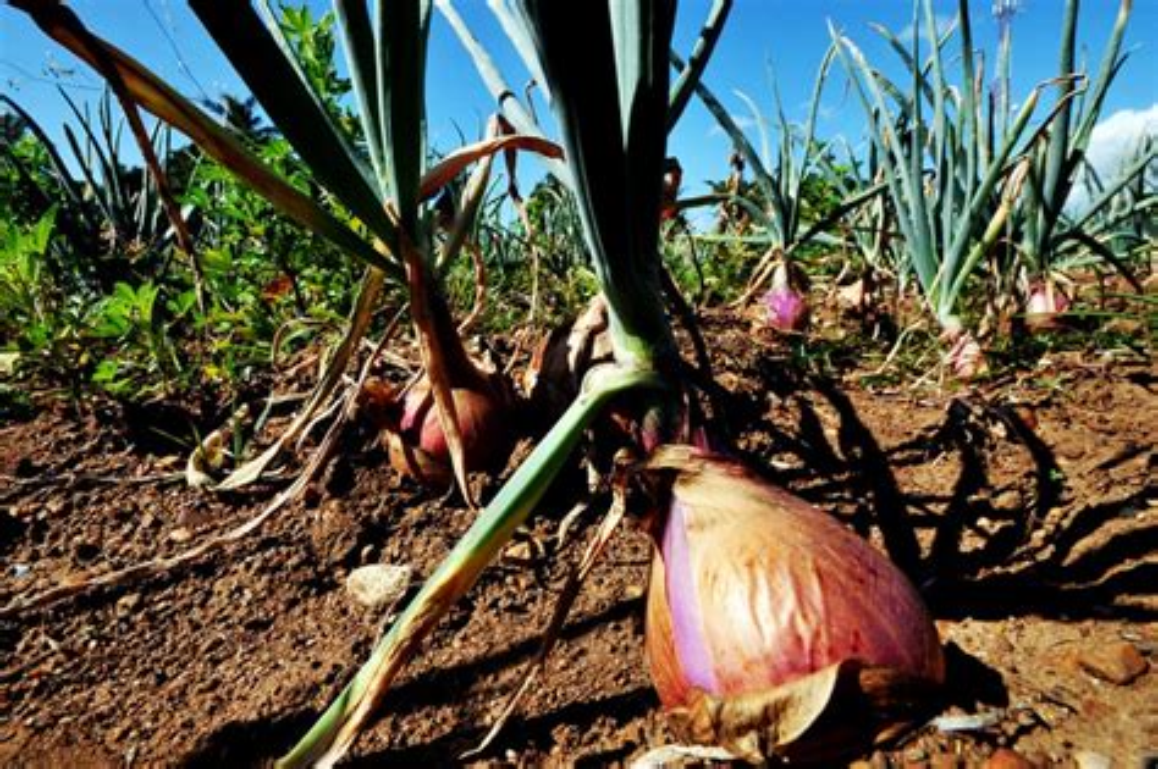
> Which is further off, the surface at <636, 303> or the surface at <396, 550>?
surface at <396, 550>
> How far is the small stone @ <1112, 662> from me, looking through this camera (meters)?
0.139
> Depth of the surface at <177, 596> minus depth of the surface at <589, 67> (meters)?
0.070
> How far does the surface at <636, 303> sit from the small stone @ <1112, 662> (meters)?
0.101
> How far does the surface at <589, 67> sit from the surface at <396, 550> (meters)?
0.123
